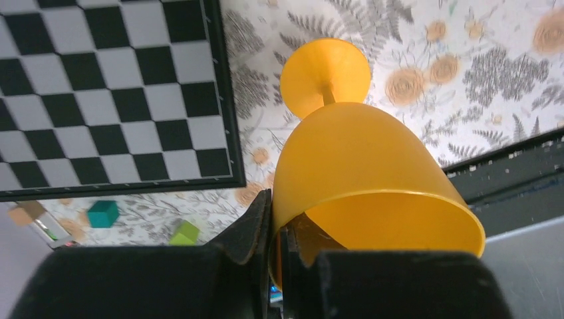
Quick one: the spot at pixel (306,77) or the spot at pixel (504,162), which is farther out from the camera?
Answer: the spot at pixel (504,162)
Quick one: the spot at pixel (473,236) or the spot at pixel (194,34), which is farther out from the camera?
Answer: the spot at pixel (194,34)
Quick one: the spot at pixel (93,260) or the spot at pixel (324,168), which is farther out from the camera?
Answer: the spot at pixel (324,168)
What's the distance from my viewpoint to the spot at pixel (73,25) (centimeters)?
Answer: 25.3 cm
Give an estimate of the distance between the spot at pixel (504,162) and the spot at pixel (93,260). In centimeters, please.
Answer: 41.9 cm
